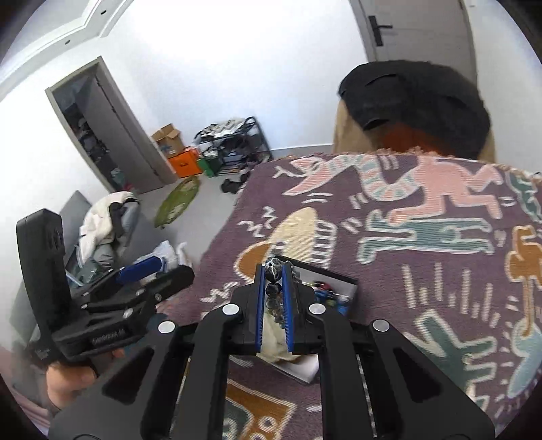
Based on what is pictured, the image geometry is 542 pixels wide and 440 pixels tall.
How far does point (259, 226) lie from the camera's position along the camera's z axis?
0.371 m

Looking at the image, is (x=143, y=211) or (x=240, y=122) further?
(x=143, y=211)

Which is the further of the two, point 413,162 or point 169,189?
point 169,189

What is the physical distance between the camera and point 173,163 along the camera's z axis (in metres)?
2.381

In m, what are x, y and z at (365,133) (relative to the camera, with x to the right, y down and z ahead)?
(0.245, -0.217, 0.475)

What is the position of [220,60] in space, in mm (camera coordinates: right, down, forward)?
(-430, -1317, 1346)

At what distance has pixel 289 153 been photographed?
189.7 centimetres

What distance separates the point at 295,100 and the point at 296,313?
1726 millimetres

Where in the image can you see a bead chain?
[273, 269]

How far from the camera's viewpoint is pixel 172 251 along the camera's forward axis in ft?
3.821

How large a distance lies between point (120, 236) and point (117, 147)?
1.889 metres

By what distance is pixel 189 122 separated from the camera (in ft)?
6.443

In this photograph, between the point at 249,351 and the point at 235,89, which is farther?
the point at 235,89

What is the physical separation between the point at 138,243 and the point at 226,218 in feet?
2.385

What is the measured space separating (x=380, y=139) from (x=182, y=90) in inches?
77.62

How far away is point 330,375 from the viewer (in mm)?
47

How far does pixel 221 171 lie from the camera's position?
2205mm

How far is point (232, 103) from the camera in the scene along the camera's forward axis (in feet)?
5.478
